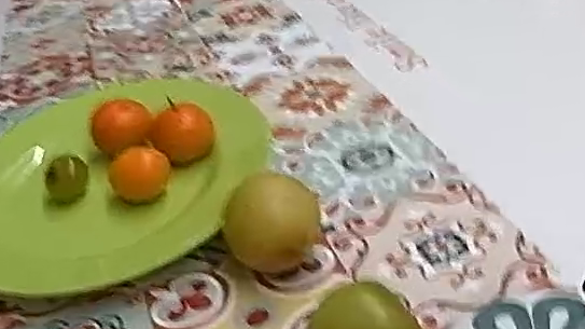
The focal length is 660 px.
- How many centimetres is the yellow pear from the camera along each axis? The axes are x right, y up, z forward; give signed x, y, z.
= -0.2, -2.2, 31.2
